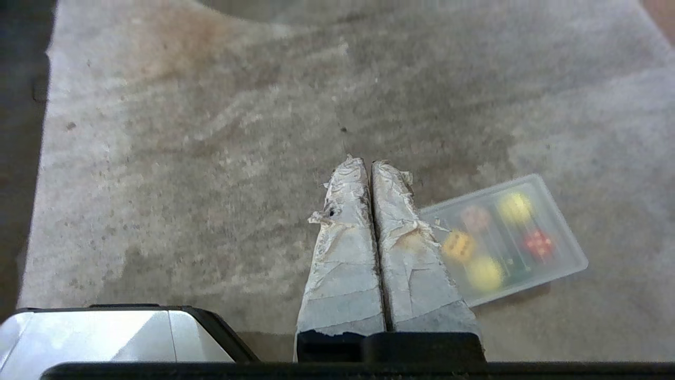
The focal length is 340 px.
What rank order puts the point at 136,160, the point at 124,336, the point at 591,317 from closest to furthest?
the point at 124,336 → the point at 591,317 → the point at 136,160

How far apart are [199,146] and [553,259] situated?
30.37 inches

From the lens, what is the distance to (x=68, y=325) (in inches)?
16.92

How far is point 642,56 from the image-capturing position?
2.631ft

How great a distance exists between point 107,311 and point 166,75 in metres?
0.65

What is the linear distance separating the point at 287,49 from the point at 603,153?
0.77 metres

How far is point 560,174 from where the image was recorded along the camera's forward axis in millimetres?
714

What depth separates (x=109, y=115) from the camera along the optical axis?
84.5 cm

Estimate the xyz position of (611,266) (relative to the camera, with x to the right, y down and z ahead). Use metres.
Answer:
(0.529, 0.141, 0.653)

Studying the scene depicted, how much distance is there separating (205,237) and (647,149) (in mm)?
965

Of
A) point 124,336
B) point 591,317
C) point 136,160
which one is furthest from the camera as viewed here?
point 136,160

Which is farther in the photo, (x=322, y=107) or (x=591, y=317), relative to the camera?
(x=322, y=107)

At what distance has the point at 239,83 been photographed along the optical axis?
84.8cm

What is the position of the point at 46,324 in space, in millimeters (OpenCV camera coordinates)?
(-374, 168, 432)

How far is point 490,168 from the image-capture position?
0.73m

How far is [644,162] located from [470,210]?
0.42m

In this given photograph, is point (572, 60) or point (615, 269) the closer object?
point (615, 269)

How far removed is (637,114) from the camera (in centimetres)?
75.2

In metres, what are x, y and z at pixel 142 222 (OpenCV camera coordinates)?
(-0.431, 0.065, 0.742)

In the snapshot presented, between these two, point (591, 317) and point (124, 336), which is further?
point (591, 317)

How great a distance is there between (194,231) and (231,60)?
448mm

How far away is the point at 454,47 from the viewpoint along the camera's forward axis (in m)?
0.84

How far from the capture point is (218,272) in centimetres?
69.5
